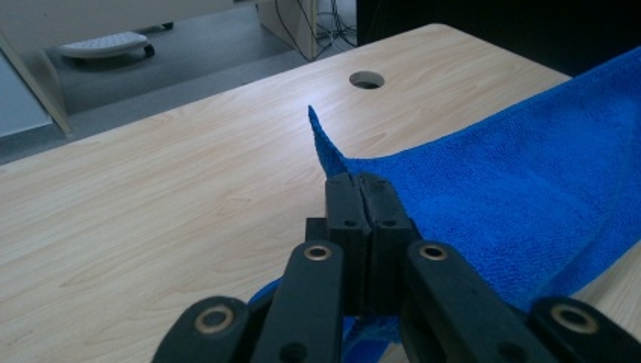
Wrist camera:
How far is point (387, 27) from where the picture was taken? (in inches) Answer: Somewhere near 59.4 in.
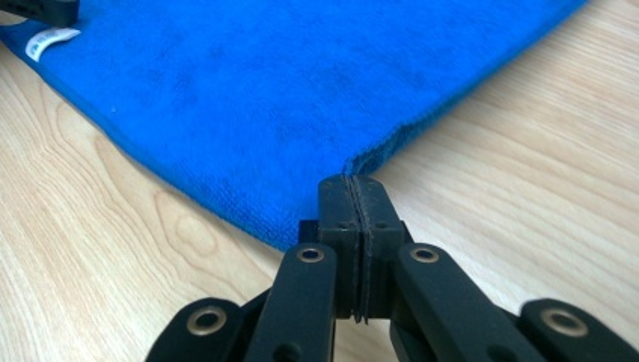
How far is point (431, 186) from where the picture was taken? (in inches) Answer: Somewhere near 5.5 in.
